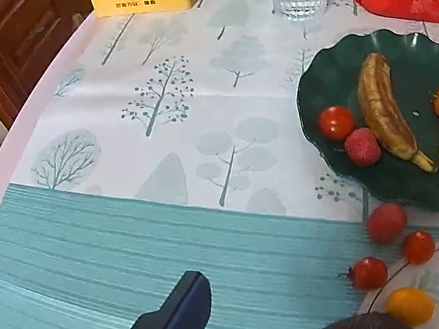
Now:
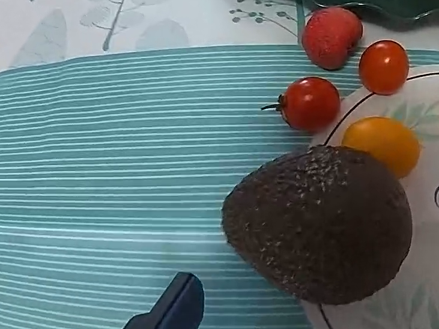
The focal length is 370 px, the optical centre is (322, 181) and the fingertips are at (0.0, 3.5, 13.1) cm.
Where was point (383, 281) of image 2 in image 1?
out of view
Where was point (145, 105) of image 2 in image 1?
[252, 257]
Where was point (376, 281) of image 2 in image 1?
out of view
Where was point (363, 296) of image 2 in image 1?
out of view
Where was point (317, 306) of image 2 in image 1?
out of view
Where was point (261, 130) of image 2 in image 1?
[334, 286]
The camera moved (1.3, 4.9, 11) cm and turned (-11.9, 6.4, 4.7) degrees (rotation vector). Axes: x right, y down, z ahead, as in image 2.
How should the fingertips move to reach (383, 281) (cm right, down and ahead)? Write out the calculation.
In image 1: out of view, so can't triangulate
Estimated depth ~ 12.9 cm
Right of the camera = (x - centre x) * depth / focal length = (383 - 322) * 12.9 / 370 = 2.1 cm
Down from the camera = (y - centre y) * depth / focal length = (281 - 181) * 12.9 / 370 = 3.5 cm
From the fingertips = (right, down, depth) - fingertips = (2.1, 3.5, 12.9) - (0.0, 3.5, 13.1) = (2.1, 0.0, -0.2) cm
Would closing now pinch that exact spot? maybe
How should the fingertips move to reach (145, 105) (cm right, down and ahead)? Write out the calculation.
In image 1: (252, 257)
Lens distortion: too large to triangulate
Estimated depth ~ 18.4 cm
Right of the camera ~ -9.8 cm
Down from the camera ~ -4.2 cm
From the fingertips = (right, down, depth) - fingertips = (-9.8, -4.2, 18.4) - (0.0, 3.5, 13.1) = (-9.8, -7.7, 5.3) cm
Would closing now pinch that exact spot? no
